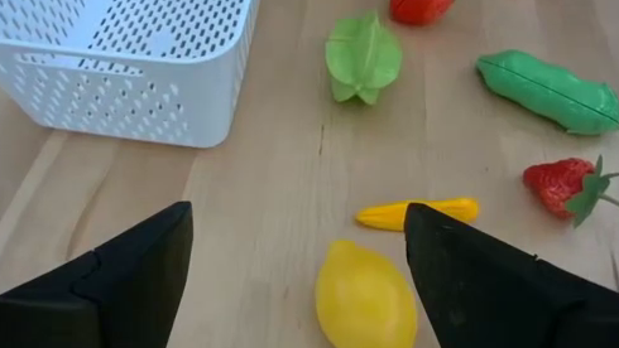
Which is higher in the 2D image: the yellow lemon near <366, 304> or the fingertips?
the fingertips
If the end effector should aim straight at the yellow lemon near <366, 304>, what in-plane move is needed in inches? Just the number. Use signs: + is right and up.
(1.4, -2.5)
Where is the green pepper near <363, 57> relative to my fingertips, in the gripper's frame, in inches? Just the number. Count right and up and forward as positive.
(2.1, 0.9, 6.1)
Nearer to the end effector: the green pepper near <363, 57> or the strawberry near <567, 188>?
green pepper
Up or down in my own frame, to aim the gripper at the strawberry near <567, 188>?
down
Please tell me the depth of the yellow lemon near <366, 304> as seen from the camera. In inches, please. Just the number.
6.7
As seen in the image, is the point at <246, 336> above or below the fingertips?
below
